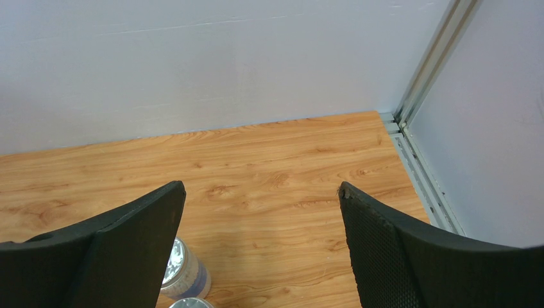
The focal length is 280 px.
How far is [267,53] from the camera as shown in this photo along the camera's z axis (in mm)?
467

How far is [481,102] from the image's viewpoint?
429 millimetres

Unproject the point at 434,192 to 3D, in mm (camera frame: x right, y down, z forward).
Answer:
(330, 81, 546)

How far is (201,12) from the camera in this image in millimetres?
396

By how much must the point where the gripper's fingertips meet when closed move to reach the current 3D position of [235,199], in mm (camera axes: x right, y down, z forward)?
(-56, 67, 352)

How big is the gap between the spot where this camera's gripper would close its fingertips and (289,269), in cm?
32.8

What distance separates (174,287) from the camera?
30.3 cm

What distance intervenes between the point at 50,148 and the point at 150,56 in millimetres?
337

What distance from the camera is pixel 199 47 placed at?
1.442 feet

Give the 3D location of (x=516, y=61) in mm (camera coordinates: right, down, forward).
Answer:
(331, -121, 367)

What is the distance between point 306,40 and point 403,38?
173 millimetres

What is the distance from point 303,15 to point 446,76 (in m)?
0.287

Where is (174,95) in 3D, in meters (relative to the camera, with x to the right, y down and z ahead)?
(-0.177, -0.105, 0.510)

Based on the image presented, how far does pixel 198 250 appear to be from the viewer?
45.0cm

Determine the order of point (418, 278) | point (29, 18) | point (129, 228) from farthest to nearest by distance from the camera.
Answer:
1. point (29, 18)
2. point (129, 228)
3. point (418, 278)

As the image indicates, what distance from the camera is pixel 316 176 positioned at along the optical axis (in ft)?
1.722

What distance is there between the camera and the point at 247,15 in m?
0.409

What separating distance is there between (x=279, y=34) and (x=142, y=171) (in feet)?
1.193

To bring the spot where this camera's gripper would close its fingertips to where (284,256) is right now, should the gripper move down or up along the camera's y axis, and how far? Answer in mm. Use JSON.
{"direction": "down", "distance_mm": 149}

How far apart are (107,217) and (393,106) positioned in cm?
63.3

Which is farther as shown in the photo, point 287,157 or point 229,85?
point 287,157

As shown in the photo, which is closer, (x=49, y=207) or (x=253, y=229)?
(x=253, y=229)

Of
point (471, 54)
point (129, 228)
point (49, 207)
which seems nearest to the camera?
point (129, 228)

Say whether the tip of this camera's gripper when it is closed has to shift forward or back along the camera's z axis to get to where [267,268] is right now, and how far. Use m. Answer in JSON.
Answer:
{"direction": "forward", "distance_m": 0.282}

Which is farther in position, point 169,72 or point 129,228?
point 169,72

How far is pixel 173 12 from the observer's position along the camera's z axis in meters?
0.391

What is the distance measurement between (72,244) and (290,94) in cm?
50.5
